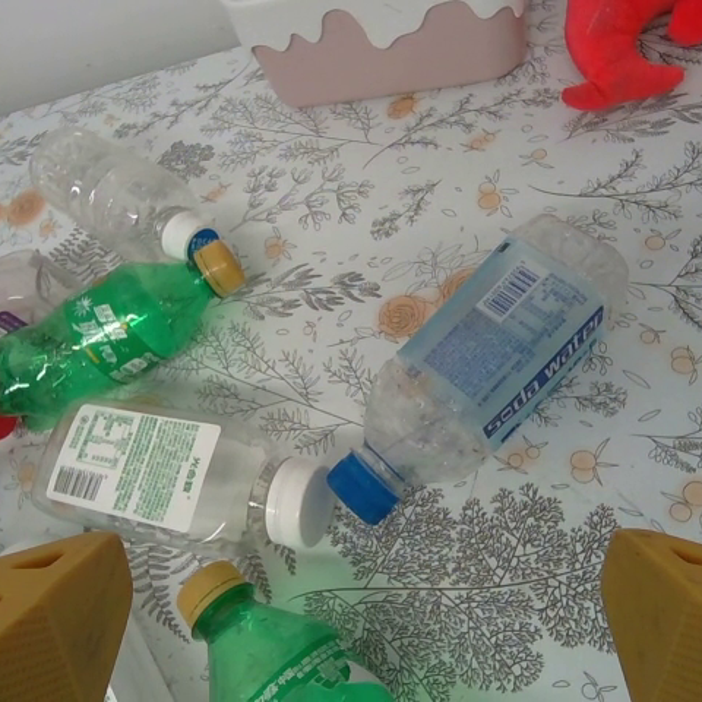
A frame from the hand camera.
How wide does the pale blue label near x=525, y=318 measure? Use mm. 77 millimeters.
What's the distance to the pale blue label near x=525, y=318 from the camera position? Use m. 0.246 meters.
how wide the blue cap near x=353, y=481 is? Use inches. 0.7 inches.
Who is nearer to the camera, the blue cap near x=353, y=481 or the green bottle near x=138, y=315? The blue cap.
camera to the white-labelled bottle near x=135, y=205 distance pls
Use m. 0.353 meters.
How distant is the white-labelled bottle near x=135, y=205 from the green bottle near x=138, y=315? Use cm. 8.0 centimeters.
